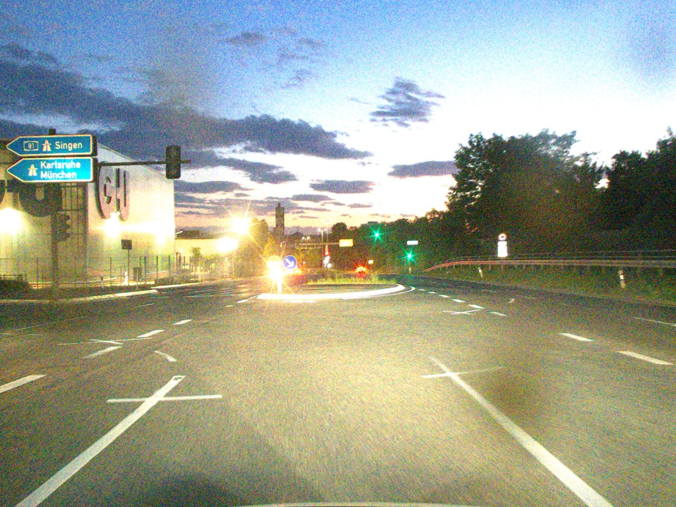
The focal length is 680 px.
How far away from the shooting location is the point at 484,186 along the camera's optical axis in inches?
2577

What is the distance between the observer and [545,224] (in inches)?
2232

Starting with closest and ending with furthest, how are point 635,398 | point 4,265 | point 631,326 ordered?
point 635,398, point 631,326, point 4,265

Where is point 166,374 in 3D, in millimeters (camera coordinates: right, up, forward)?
(-2330, -1569, 9233)

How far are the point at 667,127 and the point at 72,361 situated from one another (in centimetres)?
3396

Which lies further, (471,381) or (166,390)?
(471,381)

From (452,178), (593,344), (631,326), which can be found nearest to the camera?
(593,344)

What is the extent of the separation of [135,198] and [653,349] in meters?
65.9

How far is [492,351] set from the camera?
11892 millimetres

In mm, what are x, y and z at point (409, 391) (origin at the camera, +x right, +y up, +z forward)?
(861, -1580, 8238)

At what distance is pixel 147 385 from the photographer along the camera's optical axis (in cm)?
833

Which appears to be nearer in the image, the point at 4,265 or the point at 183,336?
the point at 183,336

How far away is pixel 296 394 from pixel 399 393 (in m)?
1.21

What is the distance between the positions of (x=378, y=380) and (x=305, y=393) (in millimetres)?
1334

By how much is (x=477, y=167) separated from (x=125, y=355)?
62.1 metres

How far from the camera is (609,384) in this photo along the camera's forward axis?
343 inches

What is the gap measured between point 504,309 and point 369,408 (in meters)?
15.2

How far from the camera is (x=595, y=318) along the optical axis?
61.0 feet

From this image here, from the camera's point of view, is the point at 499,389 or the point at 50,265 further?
the point at 50,265

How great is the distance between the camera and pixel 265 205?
93.5ft

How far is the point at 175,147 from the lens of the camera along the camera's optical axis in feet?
96.3

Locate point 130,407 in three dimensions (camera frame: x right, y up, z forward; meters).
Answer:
(-2.19, -1.55, 7.18)

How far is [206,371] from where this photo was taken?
9492mm
